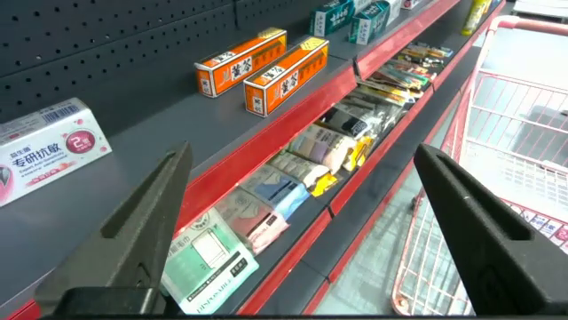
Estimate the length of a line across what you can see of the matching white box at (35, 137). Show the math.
True size ≈ 7.3 cm
Edges: (25, 115), (56, 179)
Apparent size = √((56 - 25)² + (179 - 115)²) = 71 px
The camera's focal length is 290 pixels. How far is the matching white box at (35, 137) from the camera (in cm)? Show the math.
Distance from the camera = focal length · true size / apparent size = 290 · 7.3 / 71 = 29.8 cm
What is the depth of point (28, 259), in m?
0.258
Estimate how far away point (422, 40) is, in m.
1.557
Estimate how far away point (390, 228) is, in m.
1.344
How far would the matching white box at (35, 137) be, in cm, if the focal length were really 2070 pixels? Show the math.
Distance from the camera = focal length · true size / apparent size = 2070 · 7.3 / 71 = 212.8 cm
